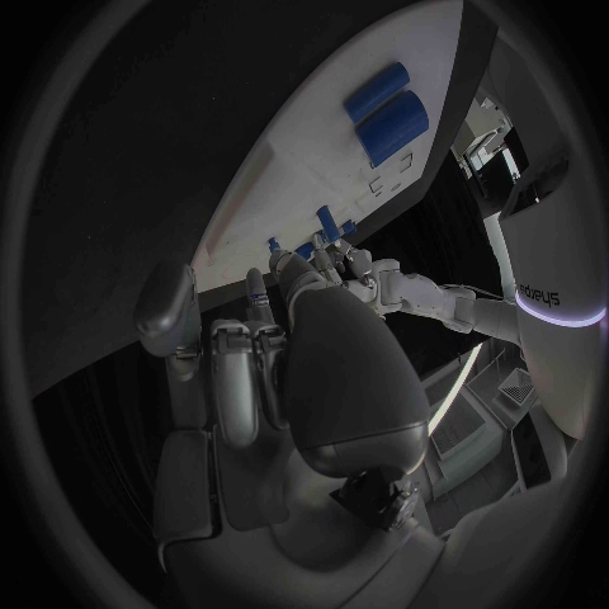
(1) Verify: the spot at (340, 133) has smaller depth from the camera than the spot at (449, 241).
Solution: yep
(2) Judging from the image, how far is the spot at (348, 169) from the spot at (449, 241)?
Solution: 1562 mm
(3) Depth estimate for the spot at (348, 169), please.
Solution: 164 mm
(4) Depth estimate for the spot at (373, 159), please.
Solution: 110 mm
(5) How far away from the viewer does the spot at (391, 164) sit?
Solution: 158 mm
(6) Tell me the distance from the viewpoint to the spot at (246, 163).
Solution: 95 mm
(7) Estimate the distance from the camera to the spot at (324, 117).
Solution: 89 mm
